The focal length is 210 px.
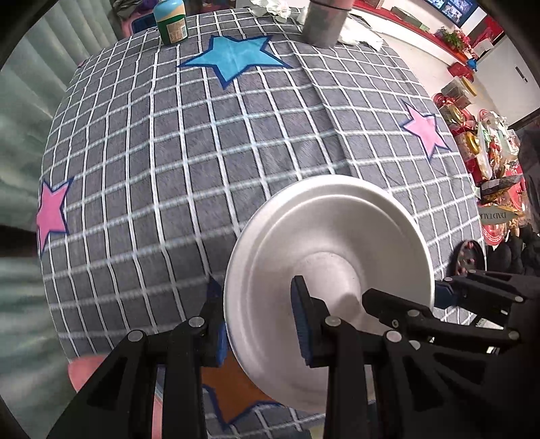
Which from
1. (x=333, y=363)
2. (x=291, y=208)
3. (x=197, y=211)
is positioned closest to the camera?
(x=333, y=363)

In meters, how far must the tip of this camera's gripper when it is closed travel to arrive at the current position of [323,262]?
0.050

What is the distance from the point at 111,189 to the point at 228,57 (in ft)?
0.878

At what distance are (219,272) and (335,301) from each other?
0.399 ft

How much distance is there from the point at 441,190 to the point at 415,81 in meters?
0.279

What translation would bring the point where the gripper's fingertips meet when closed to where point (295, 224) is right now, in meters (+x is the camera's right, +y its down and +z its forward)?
(0.020, -0.036, 0.007)

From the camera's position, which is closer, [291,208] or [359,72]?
[291,208]

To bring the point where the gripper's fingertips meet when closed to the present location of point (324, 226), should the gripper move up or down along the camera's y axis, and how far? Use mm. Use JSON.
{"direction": "up", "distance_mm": 35}

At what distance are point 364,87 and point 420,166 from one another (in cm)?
16.0

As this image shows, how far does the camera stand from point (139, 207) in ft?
0.679

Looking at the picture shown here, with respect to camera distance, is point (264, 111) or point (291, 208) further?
point (264, 111)

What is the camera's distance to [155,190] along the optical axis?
0.211 metres

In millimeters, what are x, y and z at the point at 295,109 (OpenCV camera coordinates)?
(39, -154, 240)

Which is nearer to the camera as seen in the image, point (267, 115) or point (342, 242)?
point (342, 242)

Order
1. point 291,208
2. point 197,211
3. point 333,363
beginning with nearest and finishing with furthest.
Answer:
point 333,363 → point 291,208 → point 197,211

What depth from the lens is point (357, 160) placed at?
0.236m

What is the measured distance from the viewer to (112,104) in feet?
0.724

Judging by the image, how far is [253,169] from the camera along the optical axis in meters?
0.225

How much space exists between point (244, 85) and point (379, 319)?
12.27 inches

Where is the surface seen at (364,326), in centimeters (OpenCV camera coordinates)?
(7.9, 8.0, 13.9)

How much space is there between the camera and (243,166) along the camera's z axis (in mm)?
224

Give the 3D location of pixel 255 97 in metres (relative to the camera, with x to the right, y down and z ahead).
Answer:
(-0.014, -0.173, 0.238)

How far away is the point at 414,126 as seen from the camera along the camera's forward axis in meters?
0.263

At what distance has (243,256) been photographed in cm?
11.2

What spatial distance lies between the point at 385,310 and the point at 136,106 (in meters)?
0.377

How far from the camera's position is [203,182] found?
21.8 cm

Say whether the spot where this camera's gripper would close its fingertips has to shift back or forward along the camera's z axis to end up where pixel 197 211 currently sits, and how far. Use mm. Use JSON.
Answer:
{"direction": "forward", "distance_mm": 85}
